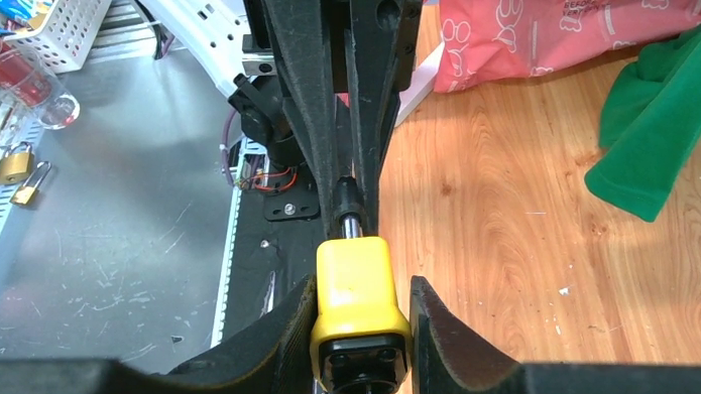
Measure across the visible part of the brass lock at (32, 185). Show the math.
Actual size ≈ 7.2 cm
Endpoints: (17, 204), (50, 163)
Apparent size = √((50 − 17)² + (204 − 163)²) = 53 px
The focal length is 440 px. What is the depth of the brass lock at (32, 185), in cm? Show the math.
Depth = focal length × actual size ÷ apparent size = 440 × 7.2 ÷ 53 = 59.8 cm
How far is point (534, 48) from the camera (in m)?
0.514
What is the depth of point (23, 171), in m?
0.616
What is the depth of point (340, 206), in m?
0.155
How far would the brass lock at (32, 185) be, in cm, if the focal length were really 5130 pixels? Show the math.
Depth = focal length × actual size ÷ apparent size = 5130 × 7.2 ÷ 53 = 696.9 cm
